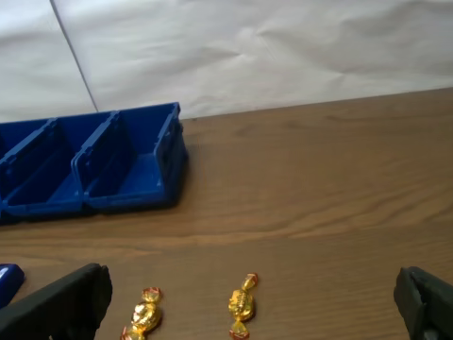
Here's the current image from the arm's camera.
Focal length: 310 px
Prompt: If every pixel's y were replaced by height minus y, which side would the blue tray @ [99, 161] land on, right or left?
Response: Left

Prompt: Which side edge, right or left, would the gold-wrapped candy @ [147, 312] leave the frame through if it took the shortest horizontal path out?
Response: Left

